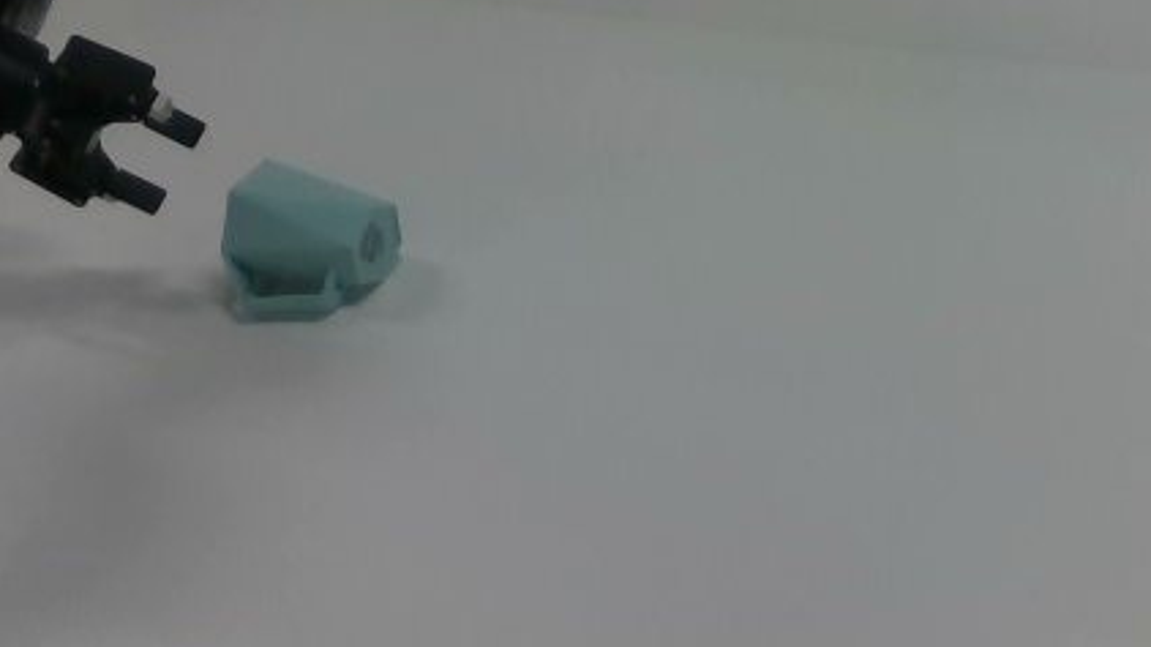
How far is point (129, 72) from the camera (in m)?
1.122
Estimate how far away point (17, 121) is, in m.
1.151
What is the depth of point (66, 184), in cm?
119.5
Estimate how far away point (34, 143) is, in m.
1.166
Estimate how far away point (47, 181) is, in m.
1.195
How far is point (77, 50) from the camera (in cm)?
110.8
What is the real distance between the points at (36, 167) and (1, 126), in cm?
7.3
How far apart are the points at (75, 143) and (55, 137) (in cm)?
1.3
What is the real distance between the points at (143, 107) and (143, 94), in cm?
1.1
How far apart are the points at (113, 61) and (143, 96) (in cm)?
3.0
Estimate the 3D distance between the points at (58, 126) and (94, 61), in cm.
6.2
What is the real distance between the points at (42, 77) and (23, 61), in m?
0.017
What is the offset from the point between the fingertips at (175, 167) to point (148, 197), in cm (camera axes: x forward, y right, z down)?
2.6, -2.8, 2.2
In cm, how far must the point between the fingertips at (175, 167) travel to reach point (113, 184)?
5.5
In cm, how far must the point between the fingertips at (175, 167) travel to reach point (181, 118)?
5.5
